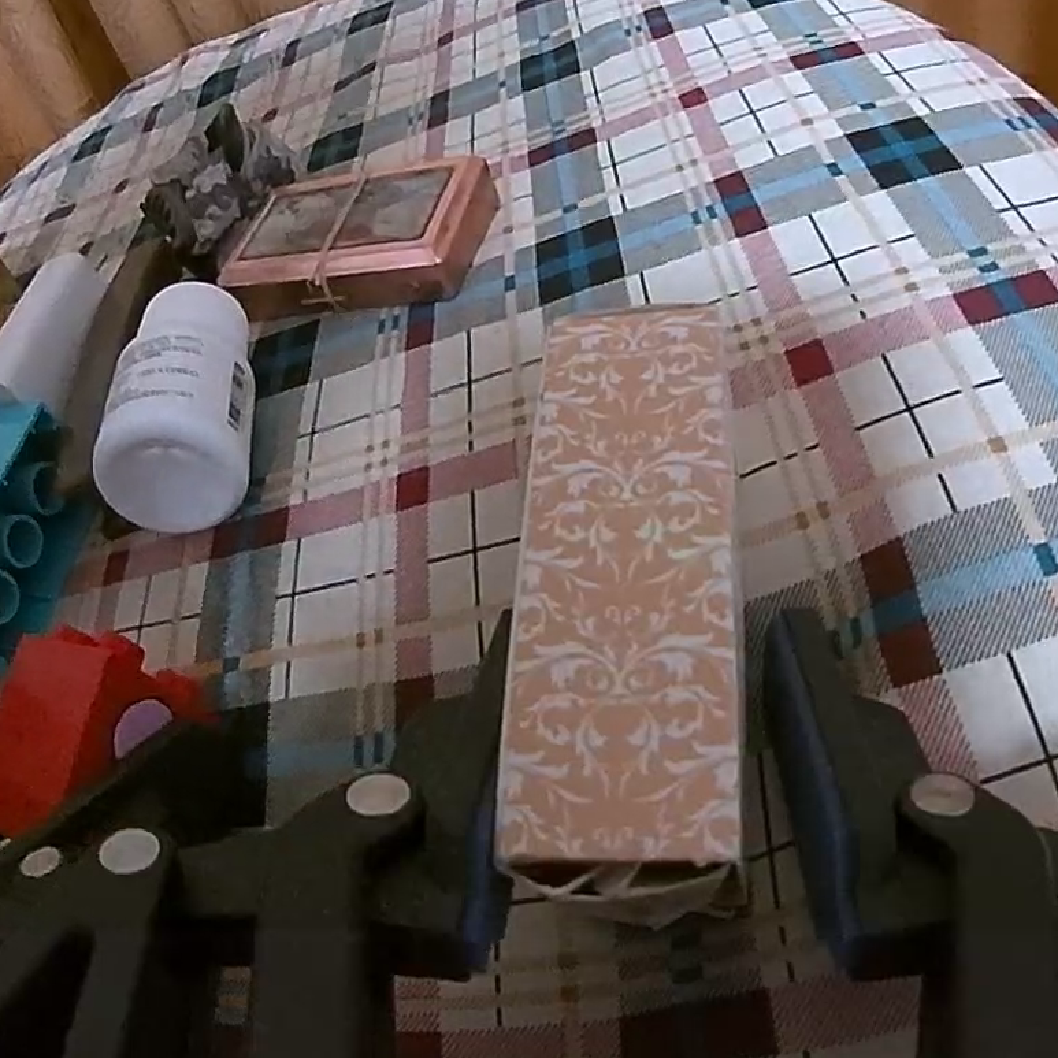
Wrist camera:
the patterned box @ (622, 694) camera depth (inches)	3.2
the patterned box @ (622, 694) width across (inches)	1.0
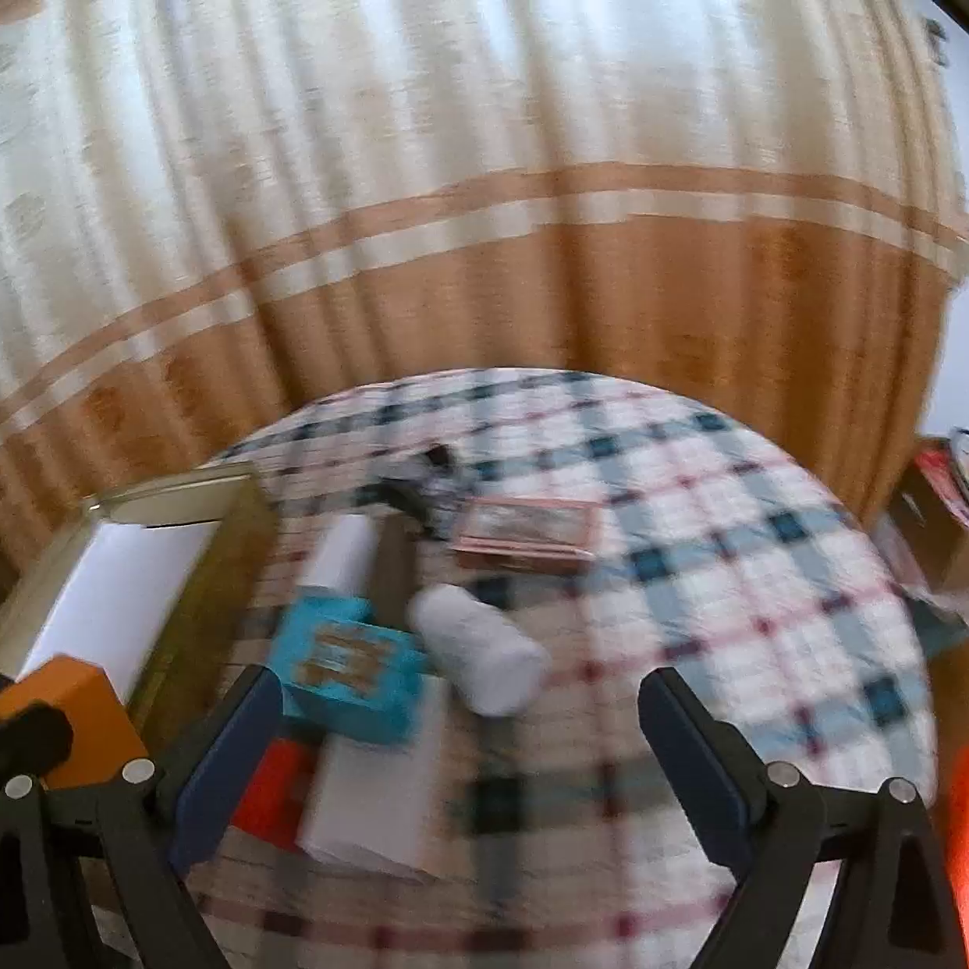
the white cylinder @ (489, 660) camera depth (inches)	6.8
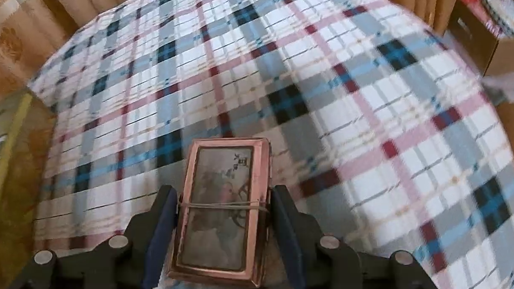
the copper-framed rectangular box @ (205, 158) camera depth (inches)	5.1
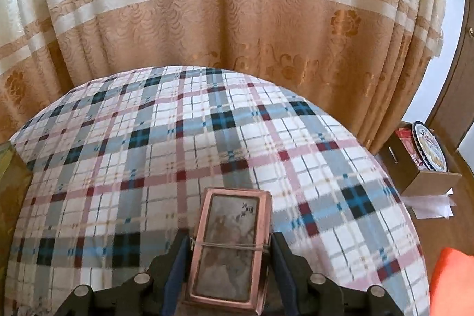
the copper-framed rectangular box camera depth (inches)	4.8
